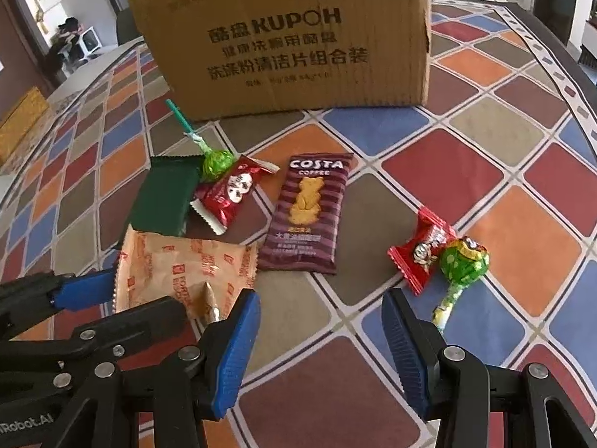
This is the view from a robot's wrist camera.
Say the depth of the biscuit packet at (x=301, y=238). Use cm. Around 17.1 centimetres
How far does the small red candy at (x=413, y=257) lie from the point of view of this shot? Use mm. Around 148 millimetres
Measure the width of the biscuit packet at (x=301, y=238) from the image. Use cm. Around 4.0 centimetres
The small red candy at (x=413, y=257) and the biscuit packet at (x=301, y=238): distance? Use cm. Around 6.3 centimetres
